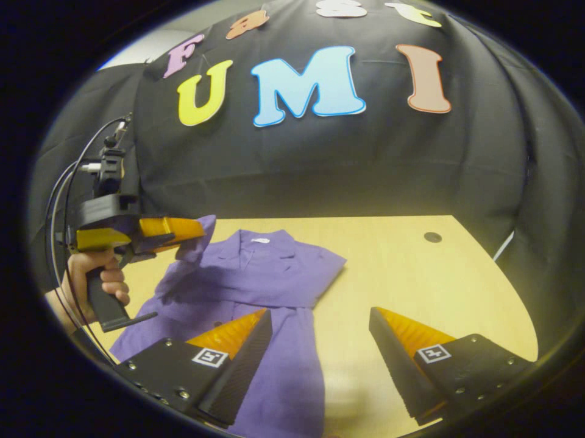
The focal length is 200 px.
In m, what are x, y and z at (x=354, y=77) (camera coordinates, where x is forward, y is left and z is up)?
(0.401, -0.155, 0.468)

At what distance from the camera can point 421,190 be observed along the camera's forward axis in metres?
0.508

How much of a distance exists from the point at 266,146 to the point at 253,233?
0.314 meters

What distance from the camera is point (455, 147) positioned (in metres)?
0.404

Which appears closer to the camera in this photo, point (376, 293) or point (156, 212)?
point (376, 293)

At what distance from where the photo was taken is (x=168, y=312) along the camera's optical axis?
311 millimetres

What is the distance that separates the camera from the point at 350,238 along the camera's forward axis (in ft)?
1.617

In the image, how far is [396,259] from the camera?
37.9 cm

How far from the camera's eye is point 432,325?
0.208m

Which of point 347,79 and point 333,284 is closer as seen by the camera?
point 333,284

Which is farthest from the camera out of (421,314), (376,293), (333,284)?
(333,284)

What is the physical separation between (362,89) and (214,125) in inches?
20.53

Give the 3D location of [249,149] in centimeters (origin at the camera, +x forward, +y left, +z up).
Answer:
(61.1, 15.0, 26.1)

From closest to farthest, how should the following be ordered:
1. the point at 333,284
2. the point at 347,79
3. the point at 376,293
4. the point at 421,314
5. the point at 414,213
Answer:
1. the point at 421,314
2. the point at 376,293
3. the point at 333,284
4. the point at 347,79
5. the point at 414,213

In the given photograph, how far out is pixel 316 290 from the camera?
31.9cm

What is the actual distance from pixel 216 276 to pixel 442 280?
50.1 centimetres

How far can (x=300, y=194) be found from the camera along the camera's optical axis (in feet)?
2.069

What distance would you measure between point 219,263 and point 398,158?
1.984 feet

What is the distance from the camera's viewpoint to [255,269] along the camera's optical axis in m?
0.448

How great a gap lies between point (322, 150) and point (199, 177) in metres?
0.505

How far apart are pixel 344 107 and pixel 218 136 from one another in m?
0.450

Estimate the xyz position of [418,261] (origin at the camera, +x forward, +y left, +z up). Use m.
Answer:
(0.352, -0.273, -0.107)

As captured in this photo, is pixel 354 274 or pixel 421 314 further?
pixel 354 274
